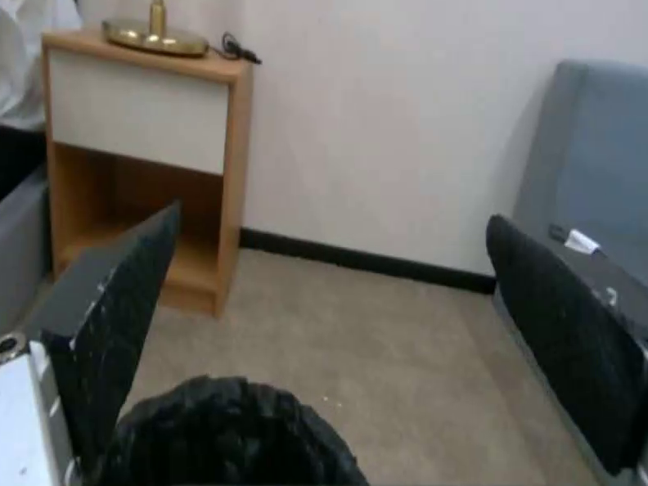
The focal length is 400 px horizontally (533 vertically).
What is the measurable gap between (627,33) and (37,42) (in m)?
1.460

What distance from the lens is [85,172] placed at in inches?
38.02

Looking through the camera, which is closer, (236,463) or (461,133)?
(236,463)

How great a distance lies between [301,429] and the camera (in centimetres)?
39.4

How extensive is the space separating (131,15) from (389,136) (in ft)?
2.492

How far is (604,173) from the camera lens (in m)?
1.049

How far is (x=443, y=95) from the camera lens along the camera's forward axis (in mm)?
1137

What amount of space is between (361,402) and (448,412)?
195 millimetres

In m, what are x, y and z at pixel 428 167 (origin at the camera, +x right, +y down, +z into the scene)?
(0.306, -0.168, 1.192)

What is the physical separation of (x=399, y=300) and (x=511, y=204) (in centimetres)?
41.1

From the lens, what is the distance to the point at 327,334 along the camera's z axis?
994 mm

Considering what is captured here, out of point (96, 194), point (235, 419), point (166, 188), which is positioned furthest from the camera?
point (166, 188)

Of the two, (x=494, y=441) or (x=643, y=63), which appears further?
(x=643, y=63)

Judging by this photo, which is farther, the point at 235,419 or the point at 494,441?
the point at 494,441

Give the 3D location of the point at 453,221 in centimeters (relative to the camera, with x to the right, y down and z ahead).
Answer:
(39.4, -5.1, 124.1)

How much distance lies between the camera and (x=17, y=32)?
59.8 centimetres

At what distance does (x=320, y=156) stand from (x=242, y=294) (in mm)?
379

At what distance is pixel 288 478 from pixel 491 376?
75.3 cm

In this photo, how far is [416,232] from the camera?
124.7cm

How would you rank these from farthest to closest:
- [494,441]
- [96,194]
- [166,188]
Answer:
[166,188]
[96,194]
[494,441]

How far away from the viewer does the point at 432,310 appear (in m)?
1.175

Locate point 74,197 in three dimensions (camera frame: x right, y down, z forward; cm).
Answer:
(-60.1, -8.2, 92.2)

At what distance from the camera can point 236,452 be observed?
402 millimetres
